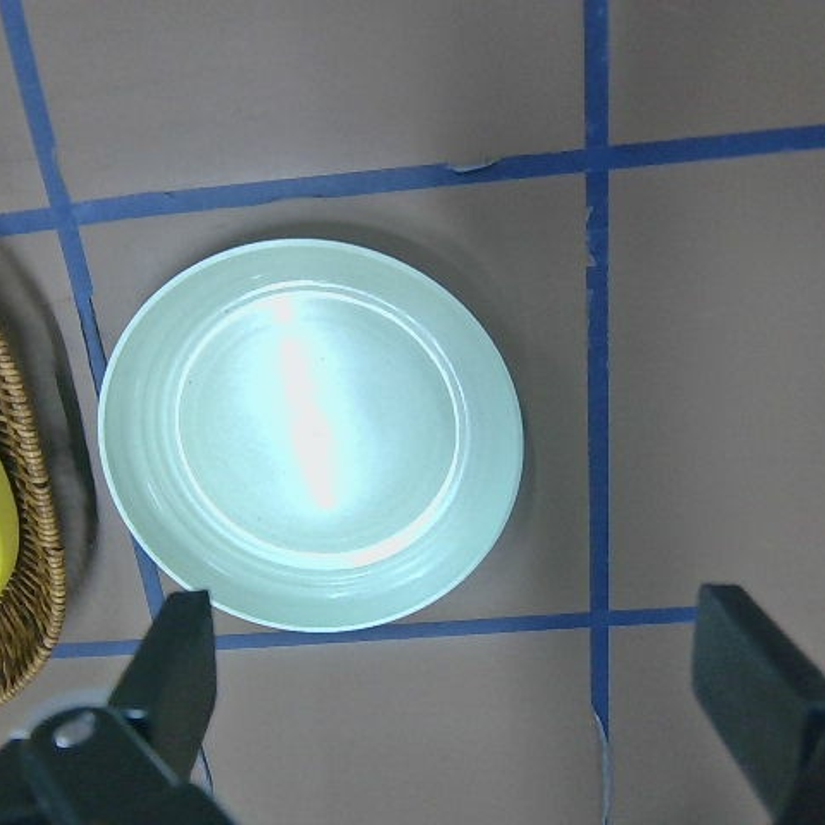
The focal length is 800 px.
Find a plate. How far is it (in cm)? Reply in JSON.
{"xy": [310, 428], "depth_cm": 38.9}
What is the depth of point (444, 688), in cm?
45.2
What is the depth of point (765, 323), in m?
0.369
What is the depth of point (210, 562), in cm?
40.7
